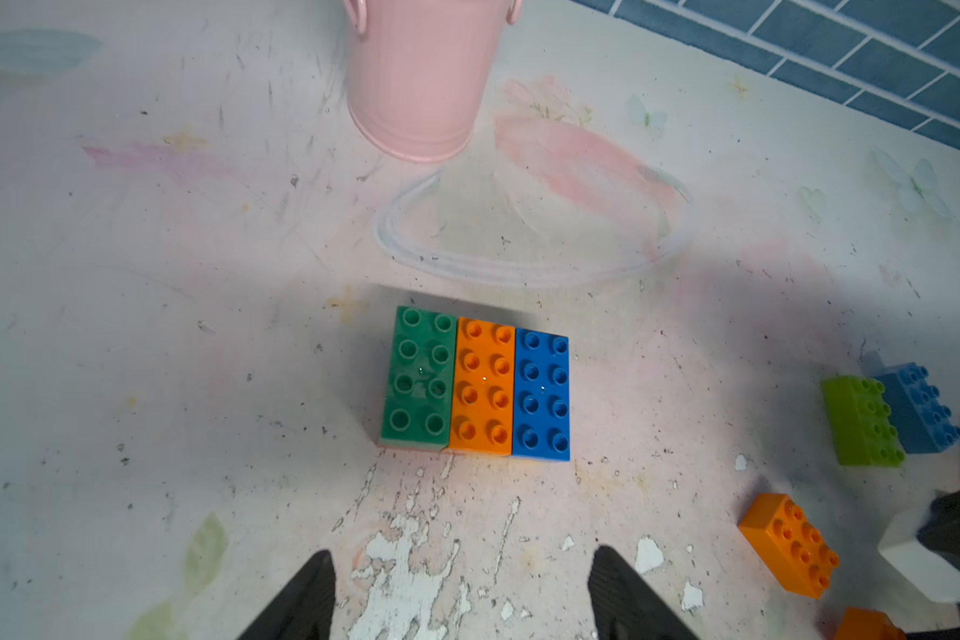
Prompt: which is farther from the gripper fingertips, the orange brick at 779,532 or the green brick at 419,392?
Response: The orange brick

Prompt: The blue brick at 541,349 is where the orange brick at 779,532 has to end up. Which way does it move, left or right?
Response: Left

Prompt: To get to the orange brick at 779,532, does the blue brick at 541,349 need to travel up or down in the frame?
Response: Down

